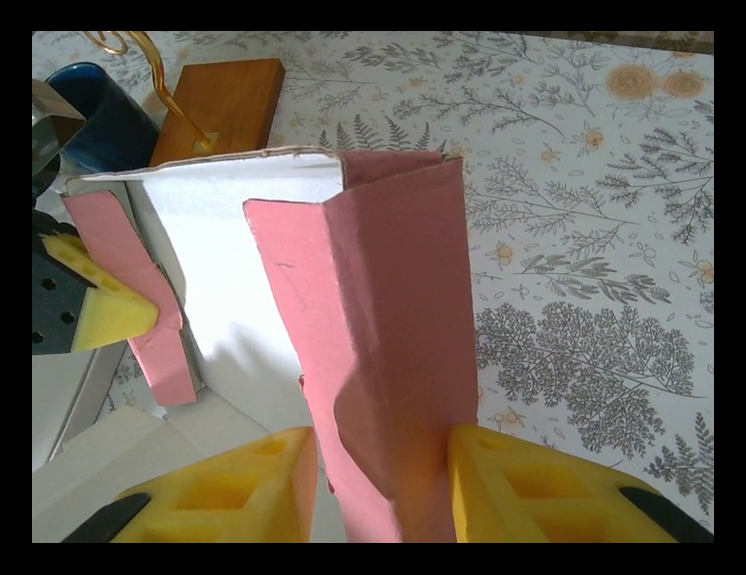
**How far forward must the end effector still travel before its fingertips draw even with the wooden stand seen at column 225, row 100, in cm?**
41.2 centimeters.

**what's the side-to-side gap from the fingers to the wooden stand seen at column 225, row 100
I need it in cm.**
Left 15.8 centimeters.

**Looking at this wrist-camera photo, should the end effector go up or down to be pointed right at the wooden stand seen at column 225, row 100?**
Up.

